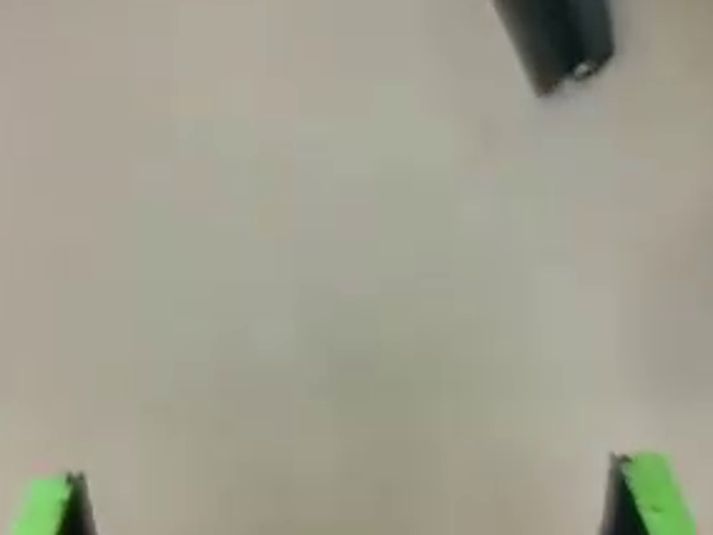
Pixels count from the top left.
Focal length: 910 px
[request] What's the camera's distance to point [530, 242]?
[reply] About 40.0 centimetres from the camera.
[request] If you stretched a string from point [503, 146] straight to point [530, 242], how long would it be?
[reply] Around 4.4 centimetres, point to point.
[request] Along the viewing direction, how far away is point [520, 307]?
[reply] 39.8 centimetres, roughly.
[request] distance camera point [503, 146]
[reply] Approximately 40.3 centimetres.
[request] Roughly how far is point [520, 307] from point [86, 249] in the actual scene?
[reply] It's about 19.6 centimetres.
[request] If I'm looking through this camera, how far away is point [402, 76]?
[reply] 40.7 centimetres or so.
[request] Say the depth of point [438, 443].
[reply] The camera is 39.5 centimetres from point [438, 443].
